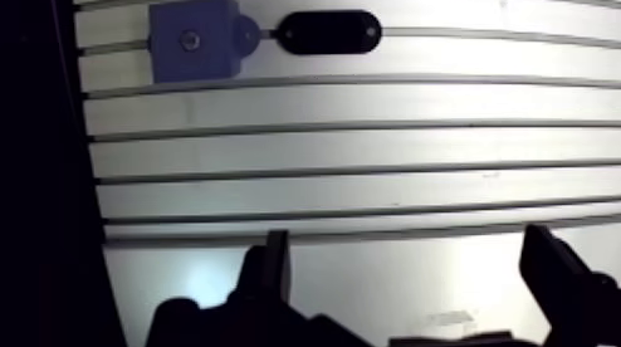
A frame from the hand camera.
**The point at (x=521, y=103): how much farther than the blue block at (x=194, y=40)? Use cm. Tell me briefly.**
9.3 centimetres more distance.

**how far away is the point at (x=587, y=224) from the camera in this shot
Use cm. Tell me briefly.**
Maybe 54.7 centimetres.

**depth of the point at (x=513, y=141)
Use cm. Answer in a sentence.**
I'd estimate 52.1 centimetres.

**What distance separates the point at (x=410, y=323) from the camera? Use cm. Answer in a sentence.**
I'd say 58.1 centimetres.

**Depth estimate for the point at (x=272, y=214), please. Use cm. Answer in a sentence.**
That's 54.1 centimetres.

